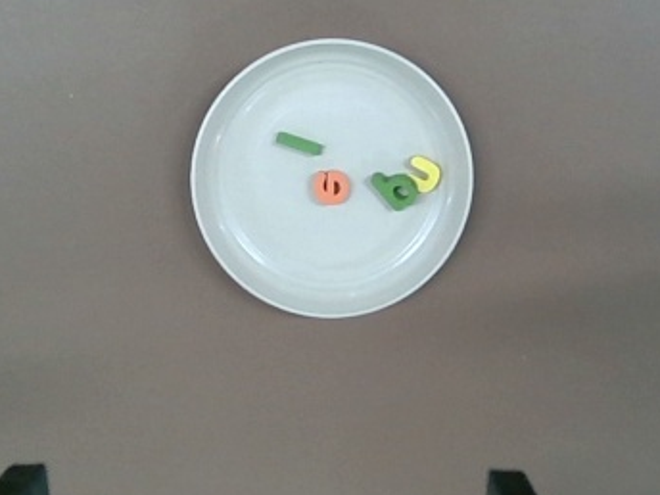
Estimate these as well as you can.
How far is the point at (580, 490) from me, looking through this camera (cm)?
60.8 centimeters

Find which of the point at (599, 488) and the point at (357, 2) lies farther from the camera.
the point at (599, 488)

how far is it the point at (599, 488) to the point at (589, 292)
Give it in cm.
16.6 centimeters

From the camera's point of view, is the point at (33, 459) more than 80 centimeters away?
no

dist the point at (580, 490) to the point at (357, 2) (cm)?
42.1 centimeters

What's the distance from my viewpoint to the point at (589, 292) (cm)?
56.9 centimeters

